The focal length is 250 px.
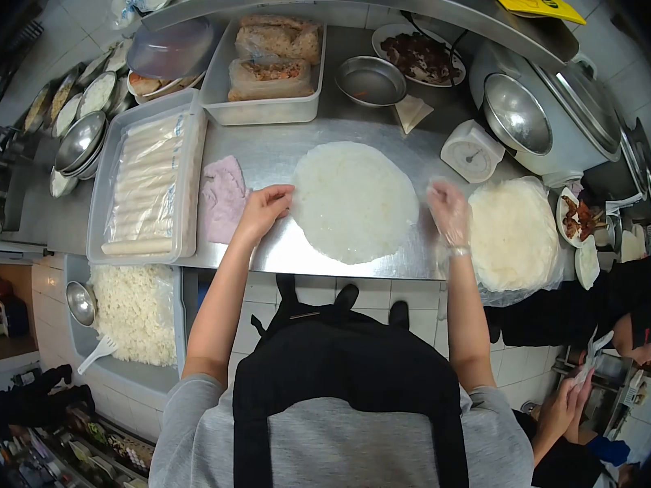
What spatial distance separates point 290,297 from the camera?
1169mm

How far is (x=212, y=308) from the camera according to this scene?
32.6 centimetres

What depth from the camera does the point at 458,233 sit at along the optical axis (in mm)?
364

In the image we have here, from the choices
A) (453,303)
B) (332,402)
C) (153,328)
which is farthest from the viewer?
(153,328)

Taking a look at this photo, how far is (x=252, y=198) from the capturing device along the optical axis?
387 mm

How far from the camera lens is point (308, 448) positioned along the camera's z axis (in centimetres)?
14.7

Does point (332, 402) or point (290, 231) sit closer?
point (332, 402)

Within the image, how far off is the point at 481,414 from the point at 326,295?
1106 millimetres

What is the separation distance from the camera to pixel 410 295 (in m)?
1.25

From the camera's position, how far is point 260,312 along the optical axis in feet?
4.16

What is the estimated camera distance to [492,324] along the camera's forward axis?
1165 mm

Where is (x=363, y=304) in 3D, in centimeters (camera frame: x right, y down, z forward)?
(19.2, 30.2, 121.6)

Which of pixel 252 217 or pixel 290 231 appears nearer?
pixel 252 217

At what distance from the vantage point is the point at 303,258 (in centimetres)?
45.1

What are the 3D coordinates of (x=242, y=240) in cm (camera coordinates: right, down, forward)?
(-12.4, -0.5, 35.9)

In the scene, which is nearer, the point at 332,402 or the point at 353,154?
the point at 332,402

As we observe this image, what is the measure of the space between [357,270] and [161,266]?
2.004 feet

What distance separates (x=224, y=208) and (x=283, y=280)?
0.83 metres

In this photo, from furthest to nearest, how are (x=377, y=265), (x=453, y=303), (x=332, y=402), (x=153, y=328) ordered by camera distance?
1. (x=153, y=328)
2. (x=377, y=265)
3. (x=453, y=303)
4. (x=332, y=402)

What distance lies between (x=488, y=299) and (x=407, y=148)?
374mm

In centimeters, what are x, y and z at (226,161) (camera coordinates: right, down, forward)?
(-19.9, -17.0, 46.1)

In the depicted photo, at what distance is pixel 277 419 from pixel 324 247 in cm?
32.0

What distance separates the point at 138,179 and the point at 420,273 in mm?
614
